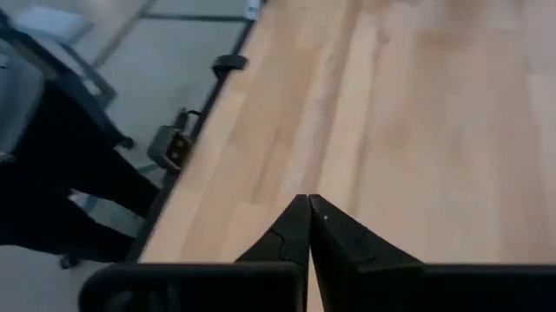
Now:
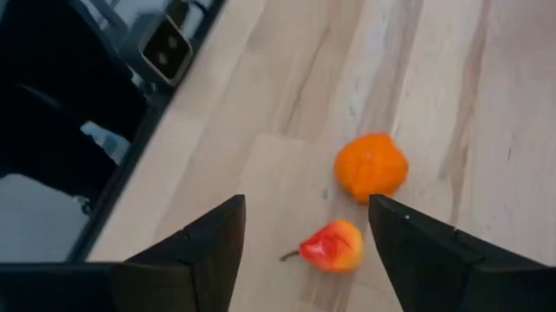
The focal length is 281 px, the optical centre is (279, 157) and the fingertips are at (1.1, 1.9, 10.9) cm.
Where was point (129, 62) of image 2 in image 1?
[154, 159]
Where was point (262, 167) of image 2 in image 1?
[241, 224]
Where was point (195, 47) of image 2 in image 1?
[192, 141]
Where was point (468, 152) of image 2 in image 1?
[357, 213]
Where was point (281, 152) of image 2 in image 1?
[251, 213]
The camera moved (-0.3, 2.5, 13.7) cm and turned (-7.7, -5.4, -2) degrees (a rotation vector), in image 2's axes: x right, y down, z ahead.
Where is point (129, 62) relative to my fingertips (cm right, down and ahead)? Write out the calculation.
Match in image 1: (154, 159)
Lens distortion: small
Without the rotation = (154, 159) rotated by (7.7, 5.4, 2) degrees = (184, 118)
Disparity in y = 118 - 62 = 56 px
Pixels from centre = 118 - 157 = -39 px
Depth = (focal length * move down - pixels from centre * move ahead) / disparity = (281 * 2.5 - (-39) * 13.7) / 56 = (702.5 - (-534.3)) / 56 = 1236.8 / 56 = 22.1 cm
Right of the camera = (x - centre x) * depth / focal length = (129 - 279) * 22.1 / 281 = -11.8 cm
Down from the camera = (y - centre y) * depth / focal length = (62 - 157) * 22.1 / 281 = -7.5 cm
Offset = (right, down, depth) - fingertips = (-11.8, -7.5, 22.1) - (1.1, 1.9, 10.9) = (-12.9, -9.4, 11.2) cm
If I closed now, would that point be between the fingertips? no
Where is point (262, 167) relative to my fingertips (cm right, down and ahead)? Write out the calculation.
Match in image 1: (241, 224)
Lens distortion: small
Without the rotation = (241, 224) rotated by (7.7, 5.4, 2) degrees = (267, 184)
Disparity in y = 184 - 167 = 17 px
Pixels from centre = 184 - 157 = 27 px
Depth = (focal length * move down - pixels from centre * move ahead) / disparity = (281 * 2.5 - 27 * 13.7) / 17 = (702.5 - 369.9) / 17 = 332.6 / 17 = 19.6 cm
Right of the camera = (x - centre x) * depth / focal length = (262 - 279) * 19.6 / 281 = -1.2 cm
Down from the camera = (y - centre y) * depth / focal length = (167 - 157) * 19.6 / 281 = 0.7 cm
Offset = (right, down, depth) - fingertips = (-1.2, 0.7, 19.6) - (1.1, 1.9, 10.9) = (-2.3, -1.2, 8.7) cm
If I closed now, would that point be between the fingertips? no
